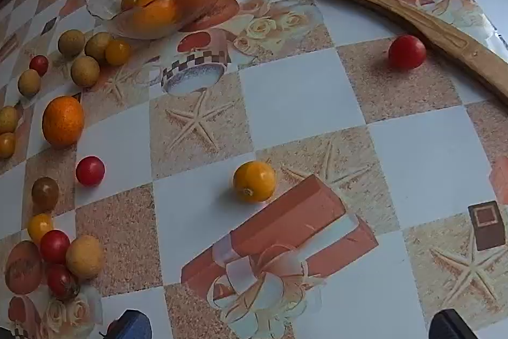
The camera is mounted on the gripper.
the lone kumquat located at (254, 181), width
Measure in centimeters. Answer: 2.3cm.
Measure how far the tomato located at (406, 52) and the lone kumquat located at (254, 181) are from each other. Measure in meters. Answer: 0.120m.
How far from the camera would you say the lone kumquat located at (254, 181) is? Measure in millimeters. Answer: 165mm.
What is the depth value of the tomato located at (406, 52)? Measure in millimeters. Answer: 172mm.
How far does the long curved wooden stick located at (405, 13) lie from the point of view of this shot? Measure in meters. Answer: 0.185m.
